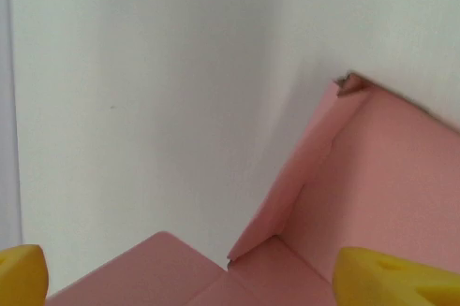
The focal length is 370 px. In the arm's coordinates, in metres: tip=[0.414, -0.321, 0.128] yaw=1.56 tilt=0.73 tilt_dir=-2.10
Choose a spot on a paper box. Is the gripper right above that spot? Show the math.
Paper box: at (391, 185)
Where the gripper would land: (337, 177)
Gap right in the image ≈ 0.024 m
Gap up in the image ≈ 0.000 m
Image right, in the arm's axes = (cos(yaw), sin(yaw)) = (cos(1.56), sin(1.56)) = (0.011, 1.000)
Image up, in the arm's axes = (-sin(yaw), cos(yaw)) = (-1.000, 0.011)
Move = gap right × image right + gap up × image up = 0.024 × (0.011, 1.000) + 0.000 × (-1.000, 0.011) = (0.000, 0.024) m
Target = tip + move = (0.414, -0.321) + (0.000, 0.024) = (0.414, -0.297) m
Length of the move = √(0.000² + 0.024²) = 0.024 m
Lined up (within 0.02 m)? 0.024 ≥ 0.02, so no
